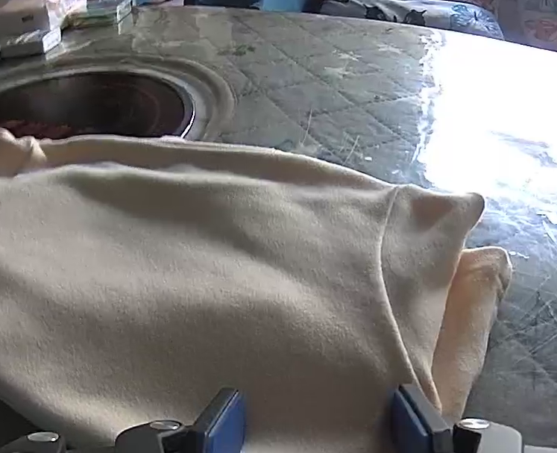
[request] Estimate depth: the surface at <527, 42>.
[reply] 65.4 inches
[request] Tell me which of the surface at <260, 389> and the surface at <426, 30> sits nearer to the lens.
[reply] The surface at <260, 389>
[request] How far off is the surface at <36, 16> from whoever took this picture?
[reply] 21.9 inches
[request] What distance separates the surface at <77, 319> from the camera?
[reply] 6.5 inches
